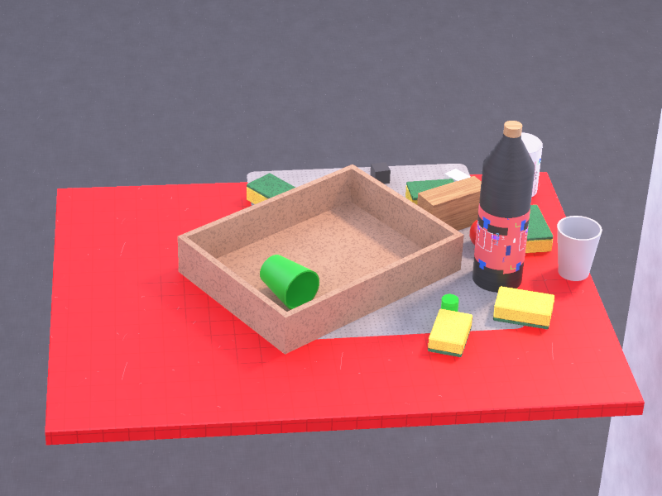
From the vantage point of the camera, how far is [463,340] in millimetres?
2678

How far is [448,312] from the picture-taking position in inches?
107.87

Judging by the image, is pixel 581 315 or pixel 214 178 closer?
pixel 581 315

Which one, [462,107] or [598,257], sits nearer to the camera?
[598,257]

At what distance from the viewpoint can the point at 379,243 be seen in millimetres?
2952

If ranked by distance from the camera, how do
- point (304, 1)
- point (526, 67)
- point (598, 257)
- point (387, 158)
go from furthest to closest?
1. point (304, 1)
2. point (526, 67)
3. point (387, 158)
4. point (598, 257)

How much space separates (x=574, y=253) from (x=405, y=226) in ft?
1.040

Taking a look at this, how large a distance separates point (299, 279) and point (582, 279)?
1.662 feet

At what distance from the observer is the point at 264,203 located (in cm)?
291.7

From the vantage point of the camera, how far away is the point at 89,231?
2963 mm

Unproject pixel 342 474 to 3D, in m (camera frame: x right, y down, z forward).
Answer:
(0.026, 0.523, 3.745)

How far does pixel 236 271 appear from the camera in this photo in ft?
9.398

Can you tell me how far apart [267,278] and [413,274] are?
25.2cm

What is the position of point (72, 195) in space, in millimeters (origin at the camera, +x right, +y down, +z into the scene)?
(-486, -99, 3062)

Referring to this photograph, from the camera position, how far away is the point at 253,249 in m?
2.924

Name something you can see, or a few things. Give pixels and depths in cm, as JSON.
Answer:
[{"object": "cup", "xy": [290, 281], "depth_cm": 272.8}, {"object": "sponge", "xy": [450, 332], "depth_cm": 269.2}]

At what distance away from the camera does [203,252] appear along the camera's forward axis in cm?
278.3

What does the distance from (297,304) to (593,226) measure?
1.787ft
